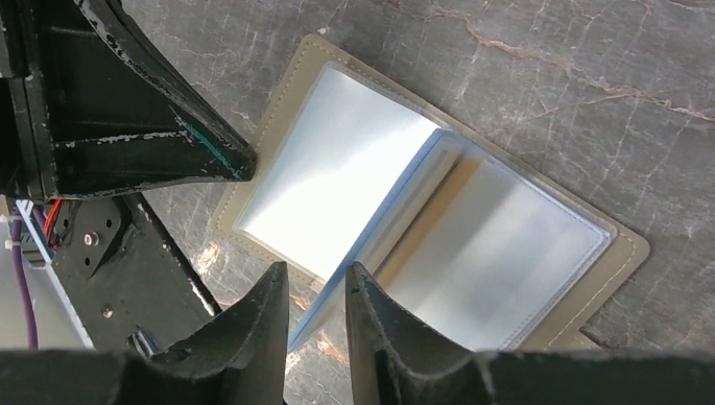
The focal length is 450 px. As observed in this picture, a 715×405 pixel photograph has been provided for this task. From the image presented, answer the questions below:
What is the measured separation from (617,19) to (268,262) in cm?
18.8

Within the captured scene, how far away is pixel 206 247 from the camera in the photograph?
272 millimetres

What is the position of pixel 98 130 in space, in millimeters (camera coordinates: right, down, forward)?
(-97, -27, 162)

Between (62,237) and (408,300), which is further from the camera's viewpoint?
(62,237)

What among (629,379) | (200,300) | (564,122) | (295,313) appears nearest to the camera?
(629,379)

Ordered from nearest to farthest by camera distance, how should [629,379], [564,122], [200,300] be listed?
[629,379] < [564,122] < [200,300]

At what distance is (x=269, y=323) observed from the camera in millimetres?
93

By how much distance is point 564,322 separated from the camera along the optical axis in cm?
17.9

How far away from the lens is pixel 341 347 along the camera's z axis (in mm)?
226

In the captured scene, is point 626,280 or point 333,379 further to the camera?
point 333,379

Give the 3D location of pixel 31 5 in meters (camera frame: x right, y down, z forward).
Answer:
(-0.096, -0.058, 0.127)

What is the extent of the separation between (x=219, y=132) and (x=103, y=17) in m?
0.059

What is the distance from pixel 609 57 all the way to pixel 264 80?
16.3 cm

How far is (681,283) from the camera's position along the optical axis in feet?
0.535

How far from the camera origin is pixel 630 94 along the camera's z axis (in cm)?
17.1

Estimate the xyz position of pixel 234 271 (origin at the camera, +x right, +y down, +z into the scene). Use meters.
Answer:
(-0.073, 0.041, 0.260)

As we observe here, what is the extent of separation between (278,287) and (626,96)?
0.143 meters

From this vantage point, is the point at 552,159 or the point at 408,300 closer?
the point at 552,159

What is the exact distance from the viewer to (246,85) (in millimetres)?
256

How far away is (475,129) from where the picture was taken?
0.196 meters

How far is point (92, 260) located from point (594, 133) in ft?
1.056

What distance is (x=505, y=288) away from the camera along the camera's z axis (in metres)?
0.190

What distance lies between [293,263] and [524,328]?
0.367 ft
